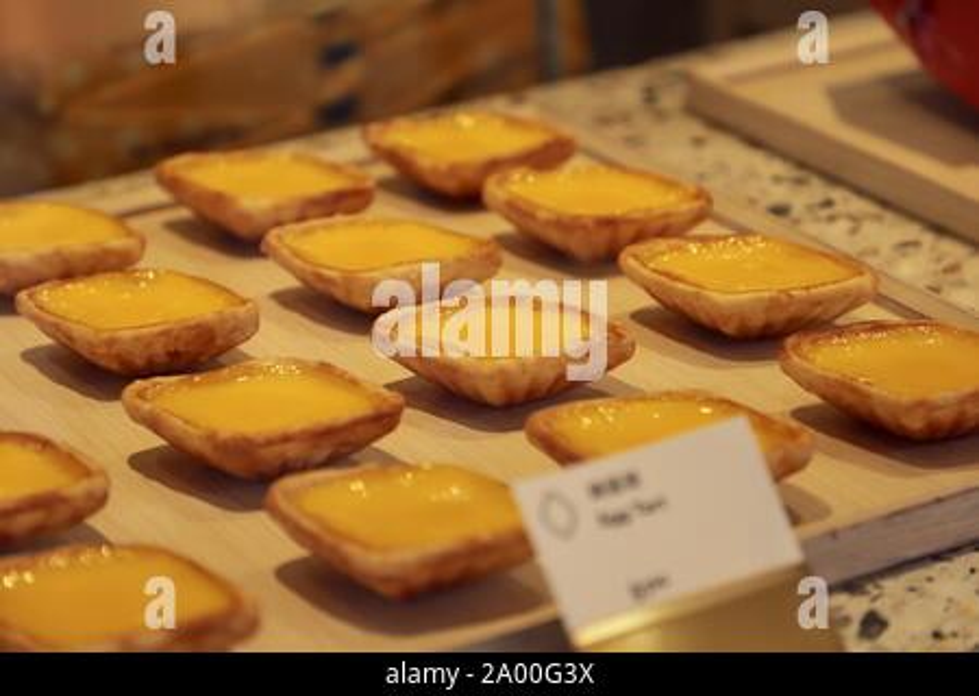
Q1. From the golden custard filling at pixel x=264, y=399, how far is the egg tart at pixel x=658, y=425? Report lengths in inches.
A1. 4.7 in

Q2. What distance is the white price card from the camera at? Report lengths in inches.
A2. 32.1 in

Q3. How big is the egg tart at pixel x=658, y=425 along its longest side? Report lengths in inches.
A3. 3.3 in

Q4. Please estimate the real-world length of the flaky tart shell at pixel x=775, y=455, taking its longest visible dimension. Report lengths in inches.
A4. 3.2 in

